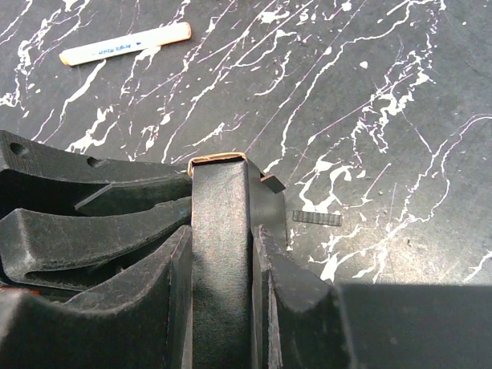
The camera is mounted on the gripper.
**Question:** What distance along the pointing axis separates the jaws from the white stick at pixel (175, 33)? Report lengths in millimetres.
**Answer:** ~192 mm

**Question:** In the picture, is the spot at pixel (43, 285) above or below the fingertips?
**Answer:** below

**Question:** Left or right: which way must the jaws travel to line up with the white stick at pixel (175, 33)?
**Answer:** left

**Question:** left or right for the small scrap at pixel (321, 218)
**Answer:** right

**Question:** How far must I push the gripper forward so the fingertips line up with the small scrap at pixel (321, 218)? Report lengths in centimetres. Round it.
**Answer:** ~4 cm

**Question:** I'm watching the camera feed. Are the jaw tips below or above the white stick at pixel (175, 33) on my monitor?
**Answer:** below

